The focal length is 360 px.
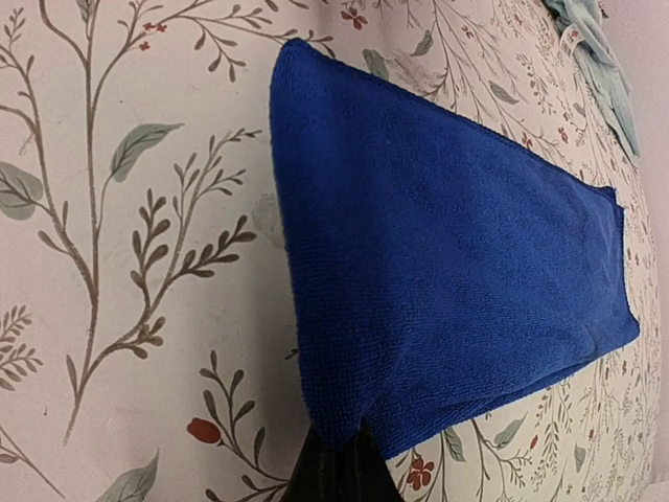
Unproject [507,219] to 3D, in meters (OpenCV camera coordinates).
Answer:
(0.090, -0.015, 0.172)

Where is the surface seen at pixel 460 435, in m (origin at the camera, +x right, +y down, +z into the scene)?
(0.056, 0.085, 0.140)

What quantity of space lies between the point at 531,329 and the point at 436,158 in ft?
0.342

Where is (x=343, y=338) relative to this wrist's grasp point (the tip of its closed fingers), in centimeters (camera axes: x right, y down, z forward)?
(0.1, -2.5, 1.4)

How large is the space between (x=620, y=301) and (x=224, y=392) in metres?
0.329

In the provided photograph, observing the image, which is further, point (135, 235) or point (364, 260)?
point (364, 260)

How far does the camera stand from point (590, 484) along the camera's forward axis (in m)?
0.207

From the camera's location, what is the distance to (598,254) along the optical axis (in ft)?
0.737

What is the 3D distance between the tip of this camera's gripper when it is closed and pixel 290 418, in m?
0.021

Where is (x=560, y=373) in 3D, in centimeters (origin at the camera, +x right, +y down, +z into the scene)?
(14.1, 7.9, 18.4)

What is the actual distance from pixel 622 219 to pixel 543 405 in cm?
24.7

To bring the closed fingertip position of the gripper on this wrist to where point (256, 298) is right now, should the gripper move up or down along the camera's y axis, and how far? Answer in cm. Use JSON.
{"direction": "up", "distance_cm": 3.7}

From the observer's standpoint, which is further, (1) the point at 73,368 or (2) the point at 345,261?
(2) the point at 345,261

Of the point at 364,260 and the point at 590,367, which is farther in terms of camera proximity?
the point at 590,367

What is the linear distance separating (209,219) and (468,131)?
13.7 cm

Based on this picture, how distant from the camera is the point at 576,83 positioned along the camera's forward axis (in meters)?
0.315

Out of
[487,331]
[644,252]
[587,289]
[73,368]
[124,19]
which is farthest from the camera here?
[644,252]

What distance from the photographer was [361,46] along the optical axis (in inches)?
5.94

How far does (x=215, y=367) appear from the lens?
0.099 metres

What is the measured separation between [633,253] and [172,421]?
0.459 meters

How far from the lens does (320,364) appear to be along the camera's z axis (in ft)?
0.325

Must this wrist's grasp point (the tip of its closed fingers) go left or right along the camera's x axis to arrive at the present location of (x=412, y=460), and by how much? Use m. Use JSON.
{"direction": "right", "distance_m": 0.030}

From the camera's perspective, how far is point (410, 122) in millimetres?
149

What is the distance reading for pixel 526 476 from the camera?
0.530 feet

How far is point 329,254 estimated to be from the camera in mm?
115

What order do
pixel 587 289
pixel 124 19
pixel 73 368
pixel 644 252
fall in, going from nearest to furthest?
pixel 73 368, pixel 124 19, pixel 587 289, pixel 644 252

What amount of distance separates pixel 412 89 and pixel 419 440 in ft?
0.523
